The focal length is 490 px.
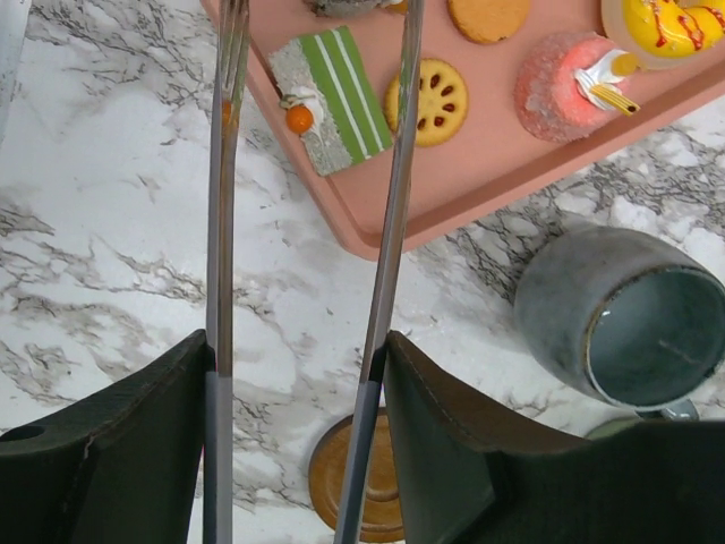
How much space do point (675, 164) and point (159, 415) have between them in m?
0.35

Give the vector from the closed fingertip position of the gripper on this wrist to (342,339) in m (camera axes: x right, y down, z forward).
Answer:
(0.006, 0.025, 0.181)

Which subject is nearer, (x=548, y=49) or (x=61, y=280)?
(x=548, y=49)

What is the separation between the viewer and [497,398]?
1.169ft

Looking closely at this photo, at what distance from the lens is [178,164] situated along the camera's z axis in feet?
0.93

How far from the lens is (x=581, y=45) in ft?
0.83

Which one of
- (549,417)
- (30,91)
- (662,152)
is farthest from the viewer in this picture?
(549,417)

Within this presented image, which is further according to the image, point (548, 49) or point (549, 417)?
point (549, 417)

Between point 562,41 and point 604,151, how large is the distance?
0.06 metres

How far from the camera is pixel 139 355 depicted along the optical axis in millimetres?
312

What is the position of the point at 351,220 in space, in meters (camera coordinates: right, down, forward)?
(-0.007, -0.029, 0.274)

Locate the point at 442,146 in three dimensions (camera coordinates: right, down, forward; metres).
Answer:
(0.045, -0.071, 0.284)

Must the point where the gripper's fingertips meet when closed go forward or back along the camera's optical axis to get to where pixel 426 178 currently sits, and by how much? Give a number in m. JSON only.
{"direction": "forward", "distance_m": 0.139}

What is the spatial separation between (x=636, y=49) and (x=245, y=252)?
9.45 inches

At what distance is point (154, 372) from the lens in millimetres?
103

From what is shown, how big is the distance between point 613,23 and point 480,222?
124 millimetres

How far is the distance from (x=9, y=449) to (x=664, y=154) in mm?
367

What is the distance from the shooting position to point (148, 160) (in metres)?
0.28

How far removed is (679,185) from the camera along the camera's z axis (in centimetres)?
33.1

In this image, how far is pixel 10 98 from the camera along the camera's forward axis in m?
0.26

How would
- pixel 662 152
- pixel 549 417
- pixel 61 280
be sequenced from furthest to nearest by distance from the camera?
pixel 549 417, pixel 662 152, pixel 61 280

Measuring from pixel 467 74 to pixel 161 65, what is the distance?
0.17 metres

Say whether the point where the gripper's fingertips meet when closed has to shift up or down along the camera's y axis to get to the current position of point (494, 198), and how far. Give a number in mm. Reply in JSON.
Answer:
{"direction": "up", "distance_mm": 61}

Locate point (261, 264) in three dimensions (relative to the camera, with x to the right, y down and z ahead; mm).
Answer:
(-65, -5, 307)

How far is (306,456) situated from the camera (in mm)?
349

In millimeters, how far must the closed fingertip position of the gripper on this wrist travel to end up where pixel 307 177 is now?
133

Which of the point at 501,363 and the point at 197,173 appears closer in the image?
the point at 197,173
